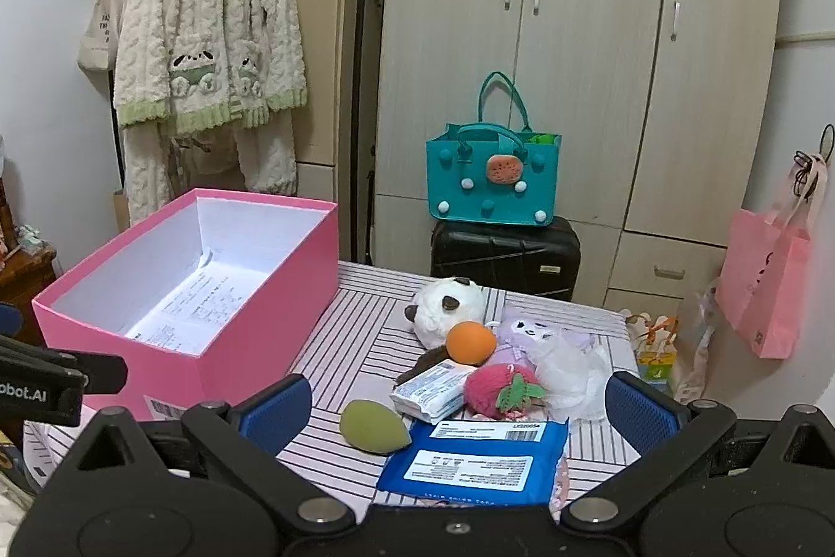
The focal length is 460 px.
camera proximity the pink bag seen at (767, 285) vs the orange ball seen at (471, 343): the orange ball
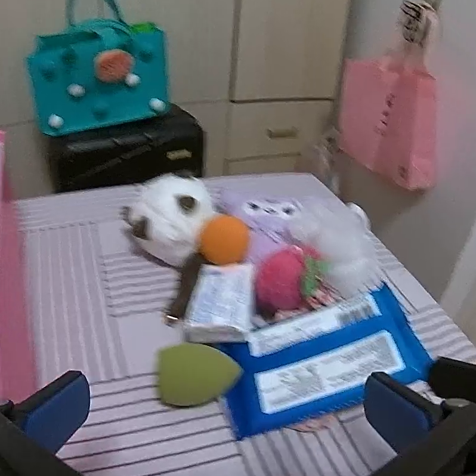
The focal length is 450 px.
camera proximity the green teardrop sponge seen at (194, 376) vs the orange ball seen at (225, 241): the green teardrop sponge
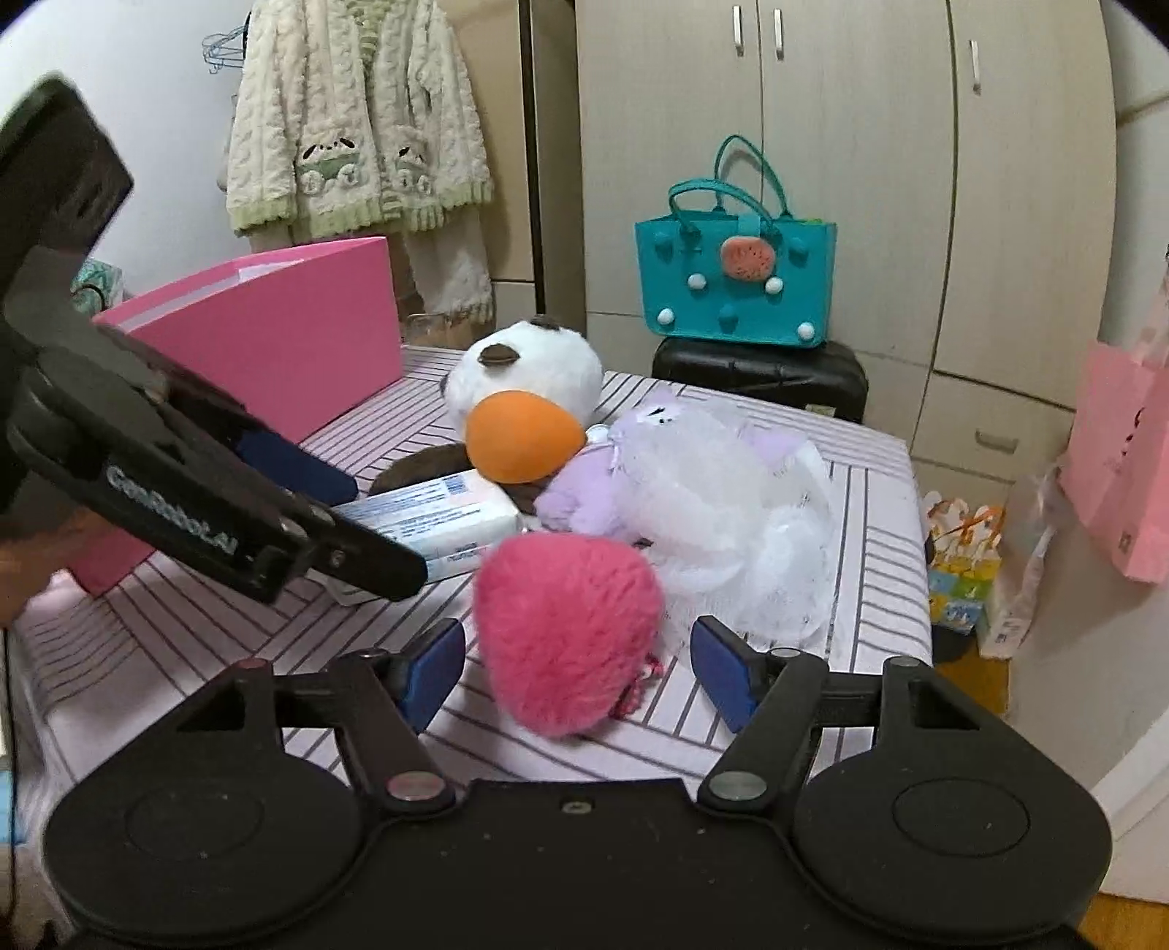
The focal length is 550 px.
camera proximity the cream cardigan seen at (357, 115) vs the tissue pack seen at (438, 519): the tissue pack
